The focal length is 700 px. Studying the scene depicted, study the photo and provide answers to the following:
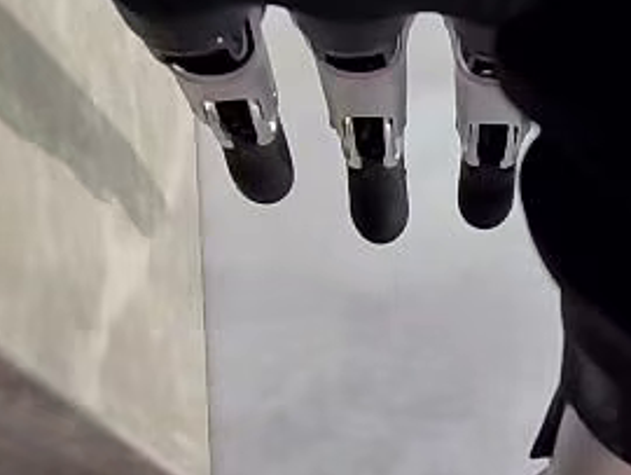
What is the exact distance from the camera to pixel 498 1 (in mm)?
69

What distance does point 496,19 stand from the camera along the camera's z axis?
0.245ft

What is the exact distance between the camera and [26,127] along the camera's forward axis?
0.124m

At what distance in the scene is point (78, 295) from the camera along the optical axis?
0.434 ft

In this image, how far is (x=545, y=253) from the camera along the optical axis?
0.069 metres

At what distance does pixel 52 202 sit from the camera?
0.425 feet

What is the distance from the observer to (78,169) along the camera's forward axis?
14.1 centimetres

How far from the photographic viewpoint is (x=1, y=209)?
0.114 meters

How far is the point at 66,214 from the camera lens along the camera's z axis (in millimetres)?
134
